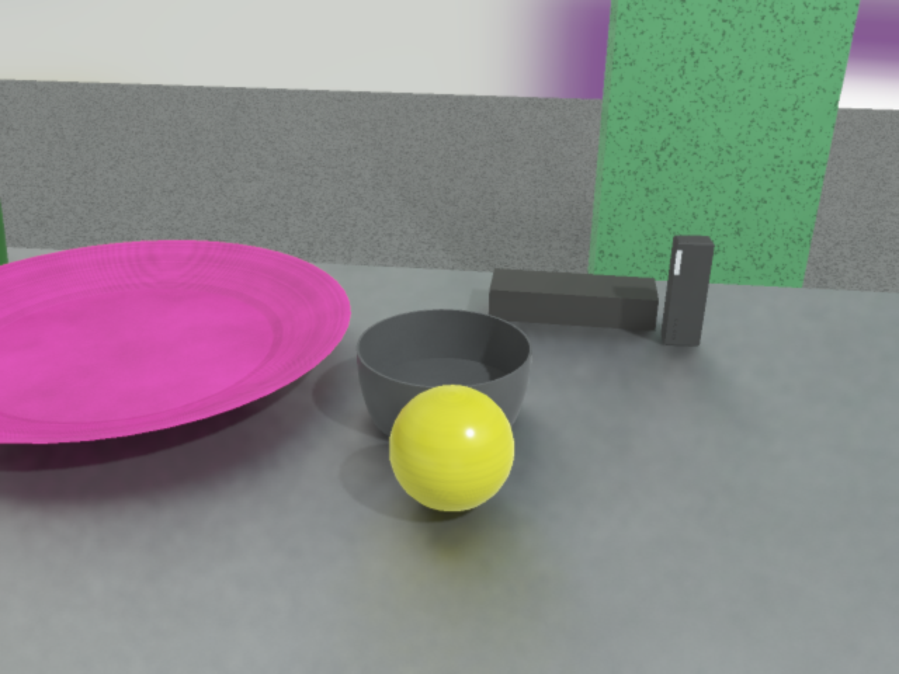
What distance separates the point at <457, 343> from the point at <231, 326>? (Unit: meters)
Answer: 0.114
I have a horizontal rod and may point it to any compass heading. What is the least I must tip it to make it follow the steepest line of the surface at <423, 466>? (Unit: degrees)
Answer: 77
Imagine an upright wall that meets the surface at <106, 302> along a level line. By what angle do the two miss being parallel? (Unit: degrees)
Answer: 90
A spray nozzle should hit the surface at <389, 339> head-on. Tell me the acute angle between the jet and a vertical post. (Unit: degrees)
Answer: 86
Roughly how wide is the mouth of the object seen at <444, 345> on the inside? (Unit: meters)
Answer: 0.068
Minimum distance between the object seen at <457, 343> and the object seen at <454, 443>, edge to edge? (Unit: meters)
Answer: 0.006
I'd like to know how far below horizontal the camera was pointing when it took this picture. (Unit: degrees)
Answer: 26
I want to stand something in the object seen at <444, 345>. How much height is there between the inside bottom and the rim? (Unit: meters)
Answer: 0.022
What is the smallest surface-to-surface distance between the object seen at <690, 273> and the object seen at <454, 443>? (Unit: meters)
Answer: 0.139
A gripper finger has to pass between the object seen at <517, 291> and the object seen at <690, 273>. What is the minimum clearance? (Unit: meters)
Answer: 0.005
